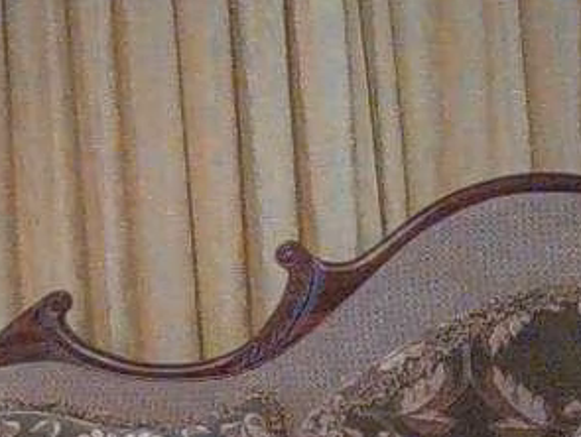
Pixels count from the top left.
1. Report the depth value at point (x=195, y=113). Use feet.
7.5 feet
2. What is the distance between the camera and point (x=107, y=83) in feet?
7.5 feet
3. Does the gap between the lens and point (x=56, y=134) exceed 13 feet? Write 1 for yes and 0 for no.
0
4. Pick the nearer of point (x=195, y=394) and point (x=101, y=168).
Point (x=195, y=394)
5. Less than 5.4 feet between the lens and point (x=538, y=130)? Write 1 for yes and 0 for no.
0
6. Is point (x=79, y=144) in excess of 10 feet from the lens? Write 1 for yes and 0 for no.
0
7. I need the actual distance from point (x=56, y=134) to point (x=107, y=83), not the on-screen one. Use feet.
0.7 feet
